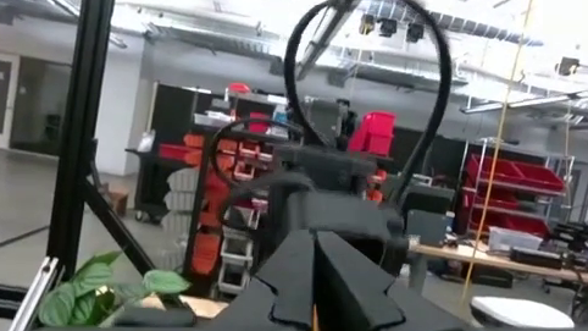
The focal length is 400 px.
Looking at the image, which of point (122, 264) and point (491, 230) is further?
point (491, 230)

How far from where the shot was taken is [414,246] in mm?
2268

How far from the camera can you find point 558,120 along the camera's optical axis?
500.5 cm

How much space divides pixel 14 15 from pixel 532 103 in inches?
247.59

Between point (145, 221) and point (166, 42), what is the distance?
2219 millimetres

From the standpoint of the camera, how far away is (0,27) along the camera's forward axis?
177.14 inches

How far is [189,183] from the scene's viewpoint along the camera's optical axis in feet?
8.973

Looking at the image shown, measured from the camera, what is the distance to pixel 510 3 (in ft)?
12.400

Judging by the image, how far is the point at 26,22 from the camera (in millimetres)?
4533

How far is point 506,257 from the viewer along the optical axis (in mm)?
2371

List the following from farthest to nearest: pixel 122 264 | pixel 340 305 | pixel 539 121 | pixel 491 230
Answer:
pixel 539 121
pixel 491 230
pixel 122 264
pixel 340 305

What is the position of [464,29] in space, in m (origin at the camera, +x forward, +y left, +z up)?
(3.953, -1.659, 1.324)

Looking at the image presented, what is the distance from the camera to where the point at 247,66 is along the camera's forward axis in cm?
469.0

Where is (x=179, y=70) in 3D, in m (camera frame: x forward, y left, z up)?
(4.655, 1.375, 1.141)

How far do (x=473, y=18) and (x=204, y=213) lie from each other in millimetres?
3134

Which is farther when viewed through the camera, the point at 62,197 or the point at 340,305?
the point at 62,197

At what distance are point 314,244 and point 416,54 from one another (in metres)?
4.830

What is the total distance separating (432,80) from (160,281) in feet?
15.695

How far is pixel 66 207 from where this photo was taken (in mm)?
563

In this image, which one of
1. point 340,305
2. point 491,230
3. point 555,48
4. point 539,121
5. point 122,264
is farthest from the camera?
point 539,121

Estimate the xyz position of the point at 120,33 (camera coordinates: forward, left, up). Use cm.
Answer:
(451.9, 205.1, 155.0)

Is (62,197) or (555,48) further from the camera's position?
(555,48)

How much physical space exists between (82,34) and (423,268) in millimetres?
2498
